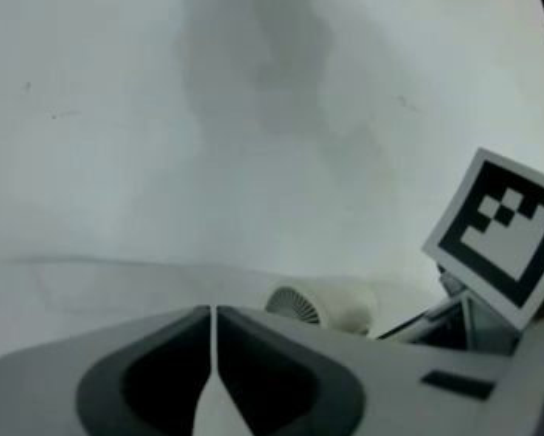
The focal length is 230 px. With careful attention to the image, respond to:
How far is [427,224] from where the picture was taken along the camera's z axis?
453 millimetres

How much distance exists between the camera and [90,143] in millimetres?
232

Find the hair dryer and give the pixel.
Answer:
(334, 305)

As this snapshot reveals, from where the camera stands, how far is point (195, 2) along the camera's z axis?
0.22 meters

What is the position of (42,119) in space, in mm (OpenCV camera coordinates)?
(-300, -128, 198)

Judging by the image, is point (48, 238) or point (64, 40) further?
point (48, 238)

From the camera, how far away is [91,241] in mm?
273

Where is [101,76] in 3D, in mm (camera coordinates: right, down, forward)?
(-209, -180, 210)

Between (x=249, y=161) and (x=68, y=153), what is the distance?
0.820 ft

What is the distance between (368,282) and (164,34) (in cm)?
52.5

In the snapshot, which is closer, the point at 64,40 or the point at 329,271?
the point at 64,40

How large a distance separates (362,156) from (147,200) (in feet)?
1.06

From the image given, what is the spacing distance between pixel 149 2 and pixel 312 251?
1.425 feet

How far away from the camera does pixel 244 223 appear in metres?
0.33

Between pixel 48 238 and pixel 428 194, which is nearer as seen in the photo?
pixel 48 238

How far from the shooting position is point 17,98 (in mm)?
173

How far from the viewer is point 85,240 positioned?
0.882 feet

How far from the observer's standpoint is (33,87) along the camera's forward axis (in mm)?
178
